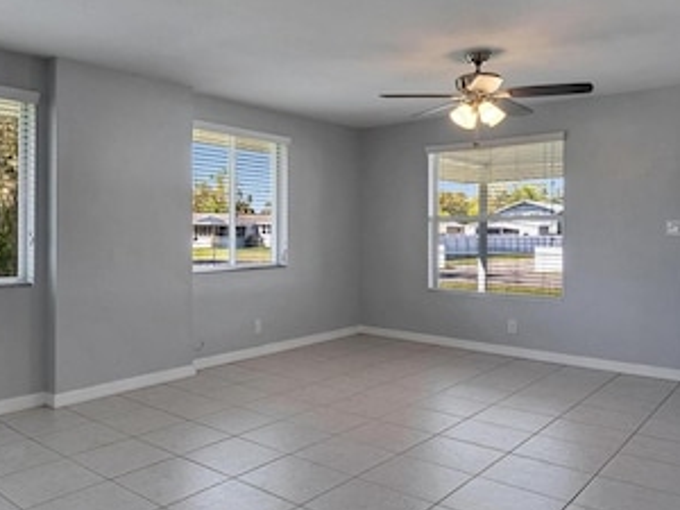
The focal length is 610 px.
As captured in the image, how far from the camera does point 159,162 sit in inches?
189

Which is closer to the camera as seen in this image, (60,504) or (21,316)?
(60,504)

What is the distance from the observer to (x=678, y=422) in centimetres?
435

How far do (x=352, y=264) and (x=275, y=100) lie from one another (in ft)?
7.81

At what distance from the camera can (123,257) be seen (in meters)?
4.54

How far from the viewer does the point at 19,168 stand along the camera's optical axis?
4003 millimetres

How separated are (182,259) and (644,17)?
3.63 metres

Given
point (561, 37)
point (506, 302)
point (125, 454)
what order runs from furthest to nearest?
point (506, 302) > point (561, 37) > point (125, 454)

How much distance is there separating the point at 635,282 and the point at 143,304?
420cm

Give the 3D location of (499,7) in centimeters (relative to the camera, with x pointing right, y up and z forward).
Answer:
(83, 134, 338)

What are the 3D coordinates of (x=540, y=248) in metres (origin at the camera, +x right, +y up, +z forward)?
(1.87, 0.08, 6.19)

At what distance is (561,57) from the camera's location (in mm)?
4419

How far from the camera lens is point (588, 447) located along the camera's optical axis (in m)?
3.80

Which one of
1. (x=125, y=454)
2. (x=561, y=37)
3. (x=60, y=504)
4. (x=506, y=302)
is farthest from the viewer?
(x=506, y=302)

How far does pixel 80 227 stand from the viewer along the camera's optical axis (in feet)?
13.8

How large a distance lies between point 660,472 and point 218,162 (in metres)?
4.10

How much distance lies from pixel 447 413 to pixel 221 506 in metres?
2.02

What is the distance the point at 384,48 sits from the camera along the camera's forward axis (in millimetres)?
4083

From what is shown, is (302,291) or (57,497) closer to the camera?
(57,497)

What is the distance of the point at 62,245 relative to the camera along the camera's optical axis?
4102 mm

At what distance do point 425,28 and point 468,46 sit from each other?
0.53 meters

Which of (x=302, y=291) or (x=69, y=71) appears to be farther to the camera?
(x=302, y=291)

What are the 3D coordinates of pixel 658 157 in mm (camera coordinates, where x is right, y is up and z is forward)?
(2637, 844, 5548)
